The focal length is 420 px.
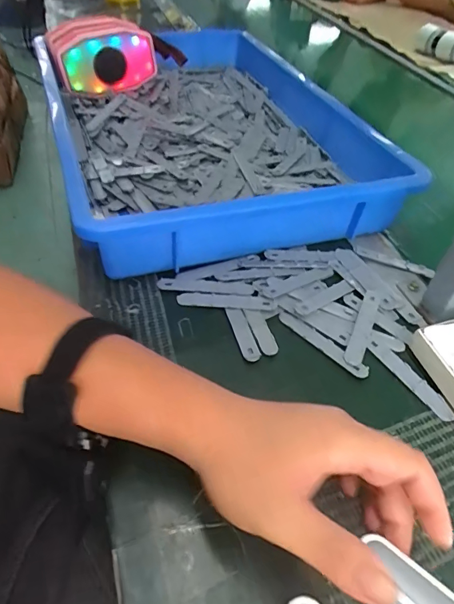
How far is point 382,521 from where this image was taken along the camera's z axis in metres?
0.266

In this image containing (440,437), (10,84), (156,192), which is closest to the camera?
(440,437)

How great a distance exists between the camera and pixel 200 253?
42.6 centimetres

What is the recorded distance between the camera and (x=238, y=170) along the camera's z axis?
21.52 inches

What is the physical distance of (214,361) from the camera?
14.56 inches

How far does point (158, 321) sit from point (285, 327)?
11.9 cm

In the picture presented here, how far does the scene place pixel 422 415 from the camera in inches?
13.59

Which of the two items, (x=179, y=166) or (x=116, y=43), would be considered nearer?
(x=179, y=166)

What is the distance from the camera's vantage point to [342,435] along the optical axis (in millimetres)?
242

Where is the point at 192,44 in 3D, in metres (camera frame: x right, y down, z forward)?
(-0.062, -0.471, 0.777)

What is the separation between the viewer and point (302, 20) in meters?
1.468

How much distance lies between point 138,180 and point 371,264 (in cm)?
29.1

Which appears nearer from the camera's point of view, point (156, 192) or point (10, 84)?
point (156, 192)

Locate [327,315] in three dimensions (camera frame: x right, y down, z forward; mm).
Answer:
(97, 13, 408)

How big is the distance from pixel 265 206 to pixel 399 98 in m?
1.533

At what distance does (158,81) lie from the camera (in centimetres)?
70.0

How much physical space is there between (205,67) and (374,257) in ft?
1.758

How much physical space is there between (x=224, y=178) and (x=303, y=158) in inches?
5.22

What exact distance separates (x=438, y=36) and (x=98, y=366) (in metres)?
1.108

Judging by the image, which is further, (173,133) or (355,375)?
(173,133)

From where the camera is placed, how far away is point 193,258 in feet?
1.409

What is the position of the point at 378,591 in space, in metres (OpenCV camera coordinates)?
(0.068, 0.130, 0.191)

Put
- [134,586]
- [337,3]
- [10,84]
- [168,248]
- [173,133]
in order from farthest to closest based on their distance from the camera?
[10,84] > [337,3] > [173,133] > [168,248] > [134,586]
